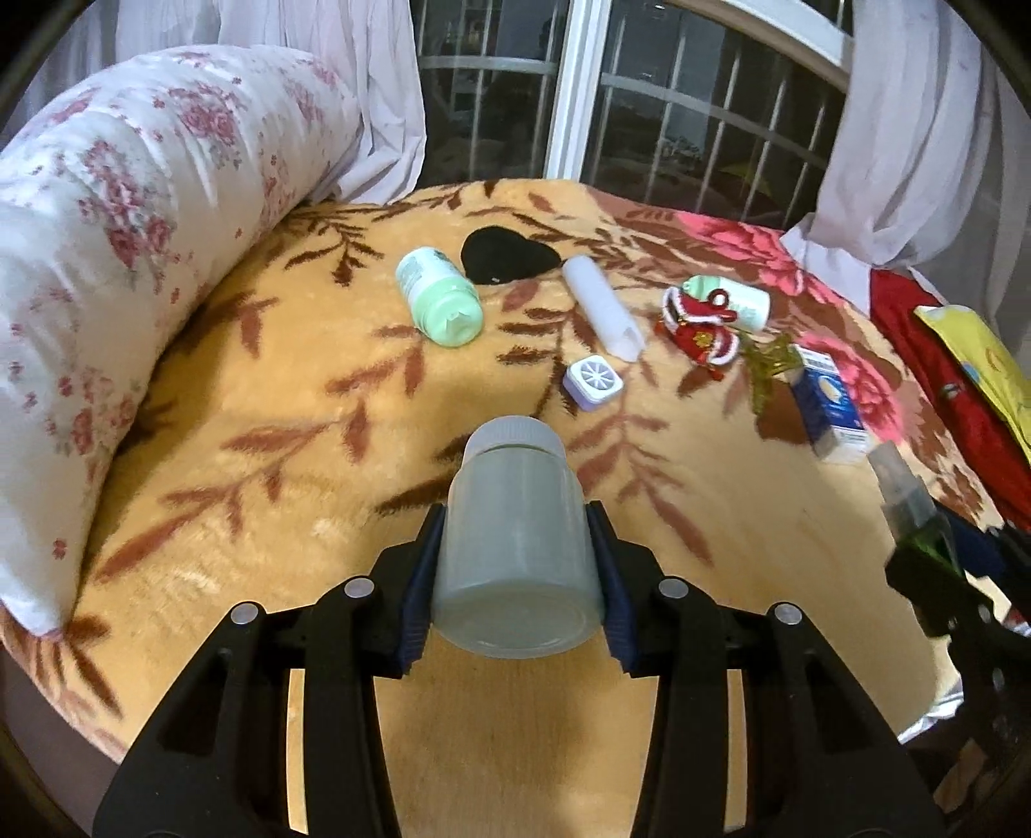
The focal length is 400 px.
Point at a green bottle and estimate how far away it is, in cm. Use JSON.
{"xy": [442, 303], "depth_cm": 24.6}
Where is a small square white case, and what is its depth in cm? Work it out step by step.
Position in the image: (593, 381)
Endpoints: (577, 361), (606, 402)
Apparent span = √((606 − 577)² + (402 − 361)²) = 50 px
Physical span ≈ 3.3 cm
Depth = focal length × physical span / apparent span = 400 × 3.3 / 50 = 26.4 cm
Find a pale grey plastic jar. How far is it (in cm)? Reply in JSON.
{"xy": [516, 535], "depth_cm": 8.8}
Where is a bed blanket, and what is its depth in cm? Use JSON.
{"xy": [258, 400], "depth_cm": 22.0}
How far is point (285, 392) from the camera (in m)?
0.226
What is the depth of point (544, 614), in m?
0.084
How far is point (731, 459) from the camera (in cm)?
24.6
